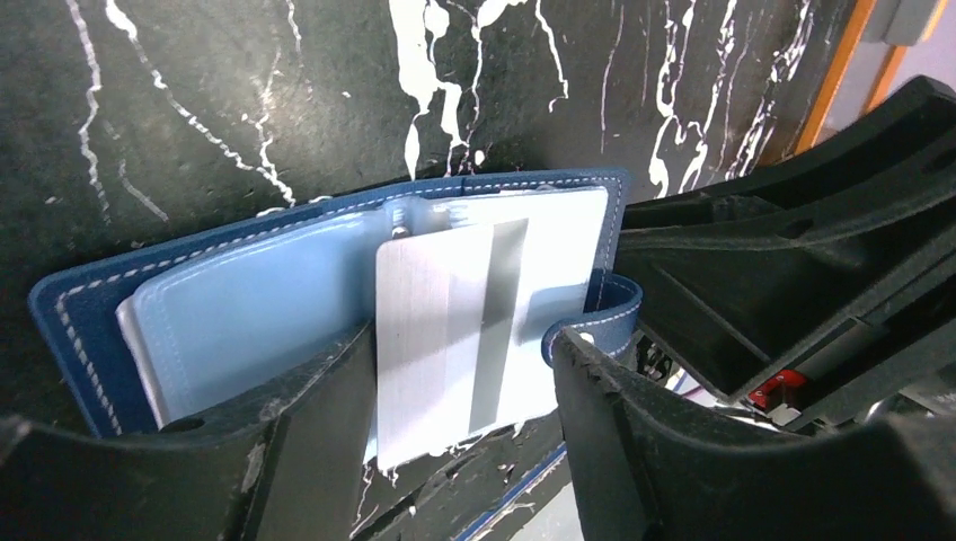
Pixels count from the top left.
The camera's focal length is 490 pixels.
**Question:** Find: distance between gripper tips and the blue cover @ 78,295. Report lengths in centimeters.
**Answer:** 9.3

